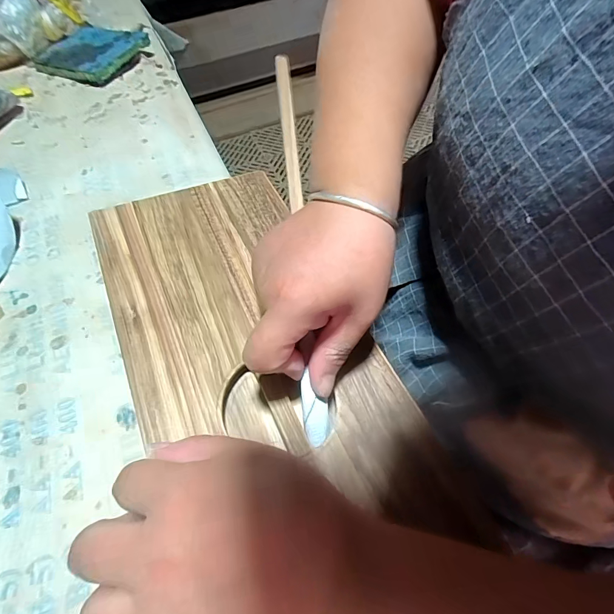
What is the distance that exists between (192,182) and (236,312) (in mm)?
182

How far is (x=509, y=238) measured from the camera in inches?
6.84

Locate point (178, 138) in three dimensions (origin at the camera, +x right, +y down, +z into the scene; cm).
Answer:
(-14.2, -18.6, 39.9)

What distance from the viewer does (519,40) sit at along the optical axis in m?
0.157

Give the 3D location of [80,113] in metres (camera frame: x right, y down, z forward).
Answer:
(-0.269, -0.230, 0.430)

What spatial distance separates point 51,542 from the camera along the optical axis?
20.4 centimetres

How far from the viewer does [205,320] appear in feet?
0.826

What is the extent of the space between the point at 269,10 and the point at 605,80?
1874mm

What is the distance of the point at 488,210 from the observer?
18.1 centimetres

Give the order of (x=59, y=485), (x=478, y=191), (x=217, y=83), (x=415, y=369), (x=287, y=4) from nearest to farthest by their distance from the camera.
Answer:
(x=478, y=191) < (x=59, y=485) < (x=415, y=369) < (x=287, y=4) < (x=217, y=83)

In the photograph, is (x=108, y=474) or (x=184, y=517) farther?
(x=108, y=474)

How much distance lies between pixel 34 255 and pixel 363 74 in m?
0.305

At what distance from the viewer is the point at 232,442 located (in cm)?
18.3

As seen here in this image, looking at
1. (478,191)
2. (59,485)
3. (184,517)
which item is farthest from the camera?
(59,485)

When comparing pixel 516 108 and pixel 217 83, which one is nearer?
pixel 516 108

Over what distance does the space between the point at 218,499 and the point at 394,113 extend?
0.220 meters

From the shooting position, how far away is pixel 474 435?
0.937 ft

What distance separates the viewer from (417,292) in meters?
0.305

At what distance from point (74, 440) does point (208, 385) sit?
0.095m

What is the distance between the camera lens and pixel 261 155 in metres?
1.583

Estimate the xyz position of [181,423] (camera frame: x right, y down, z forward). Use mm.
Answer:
(-74, 68, 212)

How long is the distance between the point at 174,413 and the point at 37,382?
4.57 inches

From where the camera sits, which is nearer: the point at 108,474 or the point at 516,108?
the point at 516,108
